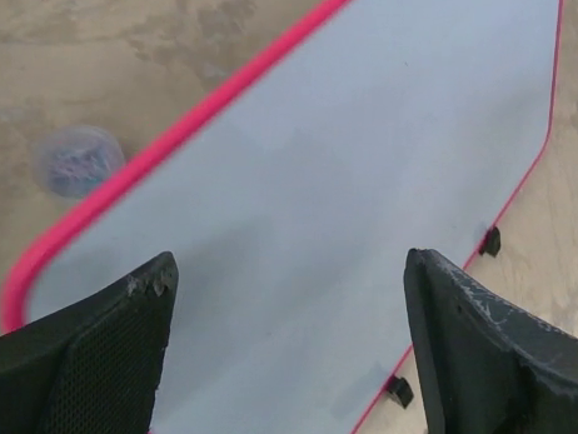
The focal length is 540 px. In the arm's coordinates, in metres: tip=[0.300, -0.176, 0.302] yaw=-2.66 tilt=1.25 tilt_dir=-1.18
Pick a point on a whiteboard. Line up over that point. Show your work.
Whiteboard: pixel (353, 159)
Spot straight below the gripper: (247, 316)
Gap right in the picture ~ 0.045 m
Gap up in the picture ~ 0.075 m
Picture right, in the arm's axes = (cos(yaw), sin(yaw)) = (cos(-2.66), sin(-2.66)) = (-0.886, -0.463)
Picture up, in the arm's axes = (-sin(yaw), cos(yaw)) = (0.463, -0.886)
Move = gap right * picture right + gap up * picture up = 0.045 * (-0.886, -0.463) + 0.075 * (0.463, -0.886) = (-0.005, -0.087) m
Target = tip + move = (0.300, -0.176) + (-0.005, -0.087) = (0.295, -0.263) m
Distance to move = sqrt((-0.005)**2 + (-0.087)**2) = 0.087 m
Lined up before the move (within 0.02 m)? 0.087 >= 0.02, so no
